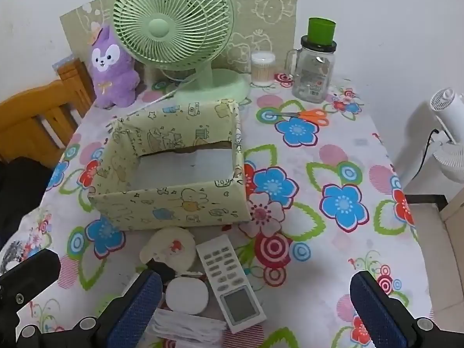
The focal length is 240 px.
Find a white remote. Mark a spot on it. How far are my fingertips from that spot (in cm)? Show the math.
Where the fingertips would meet: pixel (257, 272), depth: about 12.9 cm
White remote: pixel (230, 282), depth: about 27.4 cm
Ahead = object depth - fingertip depth = 27.4 - 12.9 = 14.5 cm
Right of the fingertips: about -3.1 cm
Down from the fingertips: about 5.5 cm
Straight-line distance = sqrt(ahead^2 + right^2 + down^2) = sqrt(14.5^2 + (-3.1)^2 + 5.5^2) = 15.8 cm
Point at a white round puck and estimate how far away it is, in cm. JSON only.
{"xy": [187, 296], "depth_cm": 26.8}
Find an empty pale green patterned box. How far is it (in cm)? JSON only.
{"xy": [175, 208], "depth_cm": 27.5}
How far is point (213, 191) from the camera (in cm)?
25.3
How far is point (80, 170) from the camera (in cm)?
39.2
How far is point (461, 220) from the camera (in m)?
0.973
